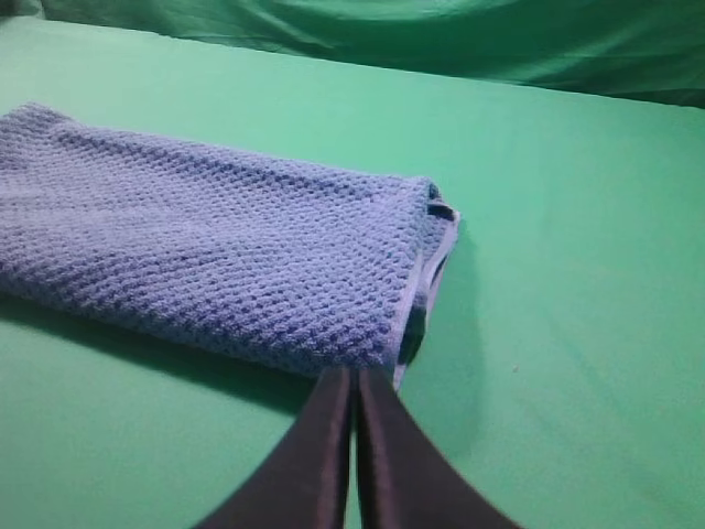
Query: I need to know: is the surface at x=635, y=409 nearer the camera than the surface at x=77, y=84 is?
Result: Yes
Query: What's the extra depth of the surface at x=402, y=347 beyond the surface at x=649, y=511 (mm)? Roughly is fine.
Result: 74 mm
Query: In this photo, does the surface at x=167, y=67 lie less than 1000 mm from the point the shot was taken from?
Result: Yes
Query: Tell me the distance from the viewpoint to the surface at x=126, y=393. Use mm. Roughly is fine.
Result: 288 mm
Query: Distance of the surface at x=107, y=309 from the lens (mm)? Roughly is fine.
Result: 312 mm
